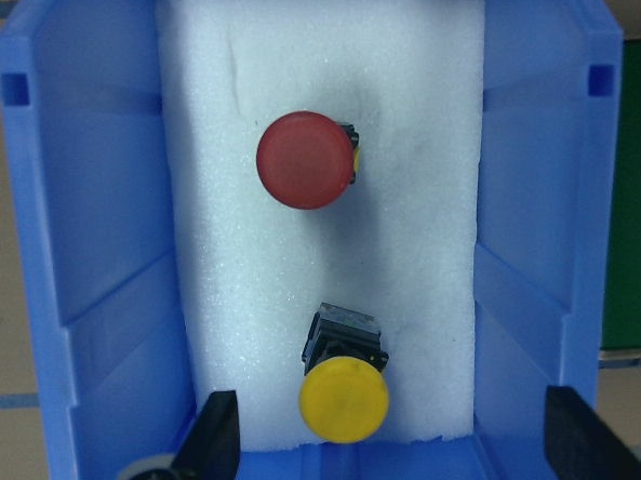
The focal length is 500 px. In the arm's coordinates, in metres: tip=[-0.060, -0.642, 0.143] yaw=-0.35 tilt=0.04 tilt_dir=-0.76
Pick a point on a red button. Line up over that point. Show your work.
Red button: at (304, 150)
Spot straight below the gripper: (364, 296)
Gap right in the image ≈ -0.027 m
Gap up in the image ≈ 0.081 m
Image right, in the arm's axes = (cos(yaw), sin(yaw)) = (cos(-0.35), sin(-0.35)) = (0.939, -0.343)
Image up, in the arm's axes = (-sin(yaw), cos(yaw)) = (0.343, 0.939)
Move = gap right * image right + gap up * image up = -0.027 * (0.939, -0.343) + 0.081 * (0.343, 0.939) = (0.002, 0.085) m
Target = tip + move = (-0.060, -0.642) + (0.002, 0.085) = (-0.058, -0.557) m
Length of the move = sqrt(0.002^2 + 0.085^2) = 0.085 m
Lined up already (within 0.02 m)? 0.085 >= 0.02, so no
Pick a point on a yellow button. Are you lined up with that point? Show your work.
Yellow button: at (344, 394)
Spot straight below the gripper: (364, 296)
Gap right in the image ≈ -0.014 m
Gap up in the image ≈ -0.020 m
Image right, in the arm's axes = (cos(yaw), sin(yaw)) = (cos(-0.35), sin(-0.35)) = (0.939, -0.343)
Image up, in the arm's axes = (-sin(yaw), cos(yaw)) = (0.343, 0.939)
Move = gap right * image right + gap up * image up = -0.014 * (0.939, -0.343) + (-0.020) * (0.343, 0.939) = (-0.020, -0.014) m
Target = tip + move = (-0.060, -0.642) + (-0.020, -0.014) = (-0.080, -0.656) m
Length of the move = sqrt((-0.020)^2 + (-0.014)^2) = 0.024 m
Lined up (within 0.02 m)? 0.024 >= 0.02, so no
